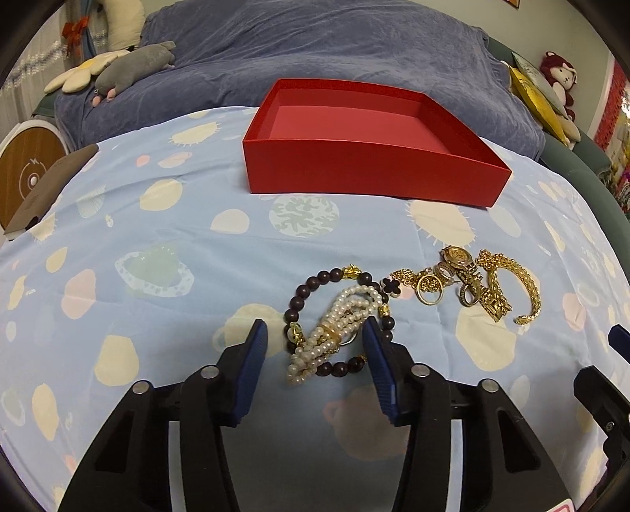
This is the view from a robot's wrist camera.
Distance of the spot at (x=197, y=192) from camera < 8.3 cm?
nope
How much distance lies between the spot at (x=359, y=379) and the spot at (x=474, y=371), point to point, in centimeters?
7.3
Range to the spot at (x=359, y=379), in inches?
4.5
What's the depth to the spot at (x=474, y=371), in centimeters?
11.4
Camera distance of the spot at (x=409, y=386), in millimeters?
71
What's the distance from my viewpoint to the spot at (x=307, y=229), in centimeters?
17.2
